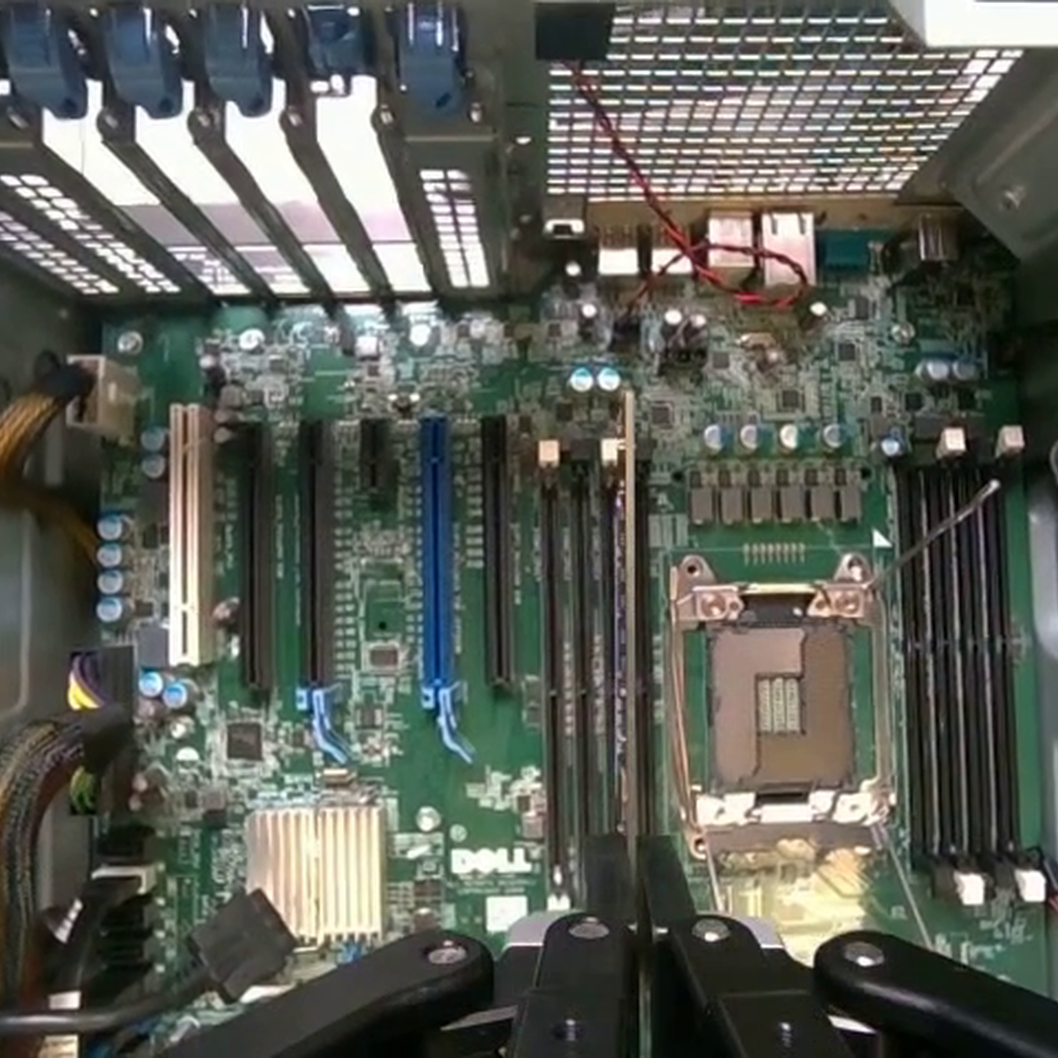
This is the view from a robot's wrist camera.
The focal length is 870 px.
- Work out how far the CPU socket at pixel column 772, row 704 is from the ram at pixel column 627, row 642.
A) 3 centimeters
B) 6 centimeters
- B)
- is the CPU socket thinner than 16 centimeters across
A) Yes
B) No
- A)
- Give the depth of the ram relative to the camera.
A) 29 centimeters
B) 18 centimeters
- A)
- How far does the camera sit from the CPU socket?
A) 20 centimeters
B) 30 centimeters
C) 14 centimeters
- B)
